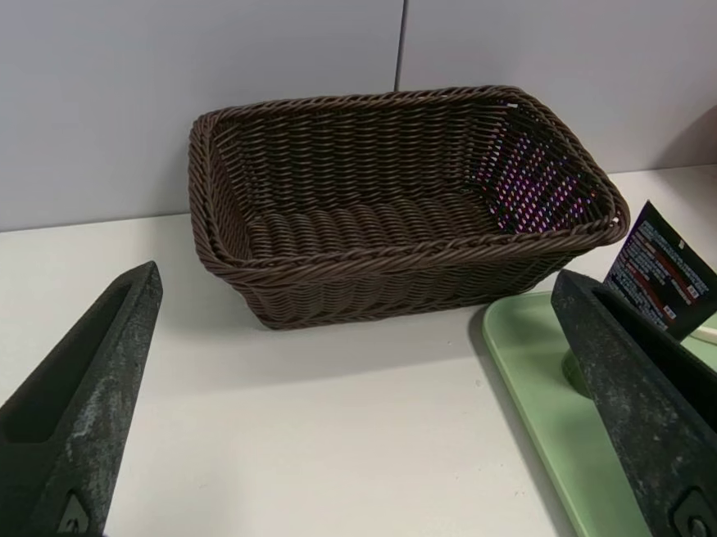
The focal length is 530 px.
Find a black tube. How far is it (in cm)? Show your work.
Position in the image: (664, 274)
Edges: (626, 240), (702, 324)
Size in pixels = sqrt((702 - 626)^2 + (324 - 240)^2) = 113 px
True size: about 6.6 cm
Distance = focal length * true size / size in pixels = 530 * 6.6 / 113 = 31.0 cm
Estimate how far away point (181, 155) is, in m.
0.471
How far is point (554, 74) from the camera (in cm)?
46.6
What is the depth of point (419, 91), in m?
0.457
